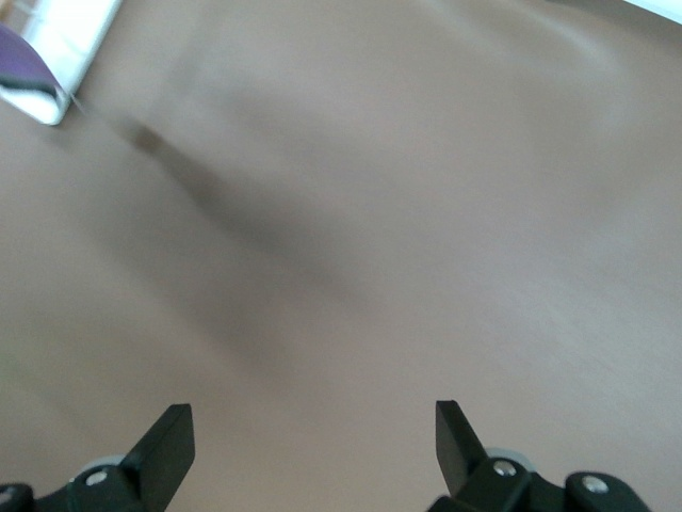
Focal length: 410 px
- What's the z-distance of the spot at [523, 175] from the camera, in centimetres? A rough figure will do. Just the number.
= 44
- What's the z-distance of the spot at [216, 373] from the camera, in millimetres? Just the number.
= 492
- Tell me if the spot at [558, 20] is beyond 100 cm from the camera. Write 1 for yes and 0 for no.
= 0
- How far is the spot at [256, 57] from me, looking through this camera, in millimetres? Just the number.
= 498
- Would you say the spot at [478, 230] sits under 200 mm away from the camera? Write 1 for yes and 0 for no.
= 0
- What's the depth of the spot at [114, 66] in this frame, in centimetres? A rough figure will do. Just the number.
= 53
